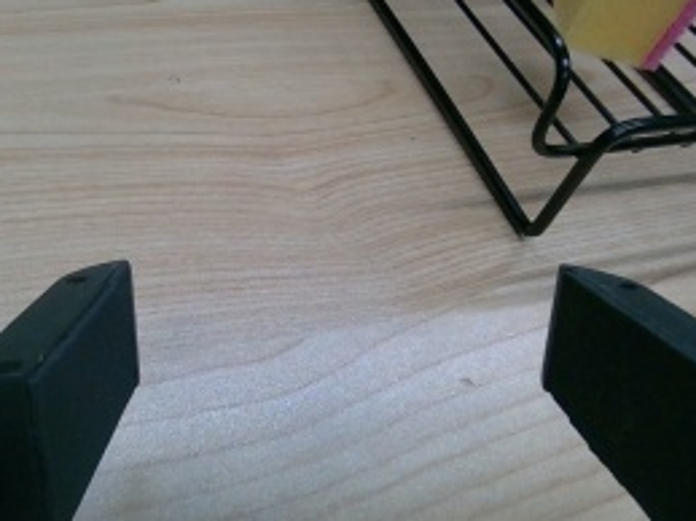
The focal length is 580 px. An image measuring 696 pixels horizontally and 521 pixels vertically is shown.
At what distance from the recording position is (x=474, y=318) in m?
0.161

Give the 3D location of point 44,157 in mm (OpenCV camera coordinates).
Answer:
(-86, -29, 156)

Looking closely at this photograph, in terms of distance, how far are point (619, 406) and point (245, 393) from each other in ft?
0.254

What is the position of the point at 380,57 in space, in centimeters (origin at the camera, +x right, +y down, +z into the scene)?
(1.2, -7.7, 22.5)

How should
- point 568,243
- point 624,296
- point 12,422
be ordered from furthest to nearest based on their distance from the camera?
point 568,243
point 624,296
point 12,422

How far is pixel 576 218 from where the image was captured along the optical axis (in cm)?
19.5

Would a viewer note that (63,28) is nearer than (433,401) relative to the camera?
No

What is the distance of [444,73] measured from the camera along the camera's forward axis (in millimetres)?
229

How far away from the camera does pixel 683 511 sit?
7.4 centimetres

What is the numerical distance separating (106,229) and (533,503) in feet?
0.403

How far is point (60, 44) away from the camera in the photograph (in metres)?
0.187

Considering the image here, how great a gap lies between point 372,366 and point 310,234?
4.2 cm

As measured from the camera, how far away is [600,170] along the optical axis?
0.214 metres

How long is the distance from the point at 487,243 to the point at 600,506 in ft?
0.247

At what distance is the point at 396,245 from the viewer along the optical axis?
16.9 centimetres

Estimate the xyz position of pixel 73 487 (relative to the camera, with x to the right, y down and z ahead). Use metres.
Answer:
(-0.035, 0.029, 0.069)

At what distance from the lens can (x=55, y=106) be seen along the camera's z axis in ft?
0.554

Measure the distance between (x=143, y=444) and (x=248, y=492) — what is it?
24 mm

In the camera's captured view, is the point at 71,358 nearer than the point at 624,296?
Yes

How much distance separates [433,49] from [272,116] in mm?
84

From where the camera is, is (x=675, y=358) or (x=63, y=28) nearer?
(x=675, y=358)

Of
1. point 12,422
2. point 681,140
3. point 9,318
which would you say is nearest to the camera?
point 12,422

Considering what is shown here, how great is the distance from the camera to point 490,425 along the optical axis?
143 mm
